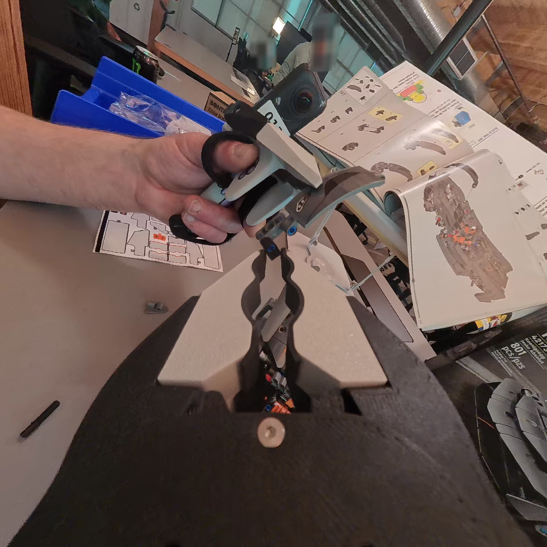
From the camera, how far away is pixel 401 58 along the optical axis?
497.3 cm

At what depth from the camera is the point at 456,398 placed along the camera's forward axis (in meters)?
0.387

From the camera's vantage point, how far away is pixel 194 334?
77mm

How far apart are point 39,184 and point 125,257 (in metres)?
0.103

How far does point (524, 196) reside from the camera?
35.5 cm

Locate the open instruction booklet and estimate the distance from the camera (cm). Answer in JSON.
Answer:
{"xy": [444, 192], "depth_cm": 32.2}

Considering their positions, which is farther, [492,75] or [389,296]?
[492,75]

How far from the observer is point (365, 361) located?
69 millimetres

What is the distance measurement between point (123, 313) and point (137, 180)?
137 mm

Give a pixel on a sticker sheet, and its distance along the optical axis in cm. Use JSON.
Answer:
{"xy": [157, 243], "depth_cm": 32.6}

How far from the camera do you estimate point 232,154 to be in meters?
0.168

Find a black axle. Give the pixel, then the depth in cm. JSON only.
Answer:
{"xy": [40, 418], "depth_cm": 16.3}

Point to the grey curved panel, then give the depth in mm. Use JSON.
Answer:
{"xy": [349, 183], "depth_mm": 131}

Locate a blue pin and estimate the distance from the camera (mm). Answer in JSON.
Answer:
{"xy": [269, 248], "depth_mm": 137}

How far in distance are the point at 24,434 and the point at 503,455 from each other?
0.547 meters

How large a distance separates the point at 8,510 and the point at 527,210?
632 mm

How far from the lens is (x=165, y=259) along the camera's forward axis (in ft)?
1.034

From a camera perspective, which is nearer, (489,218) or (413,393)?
(413,393)

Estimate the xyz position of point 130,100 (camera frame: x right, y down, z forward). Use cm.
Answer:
(-19.6, -23.7, 31.5)

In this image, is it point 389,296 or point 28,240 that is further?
point 389,296

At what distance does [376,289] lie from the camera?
0.601 metres

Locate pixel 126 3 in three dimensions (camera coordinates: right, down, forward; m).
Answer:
(-2.243, -4.135, 3.512)
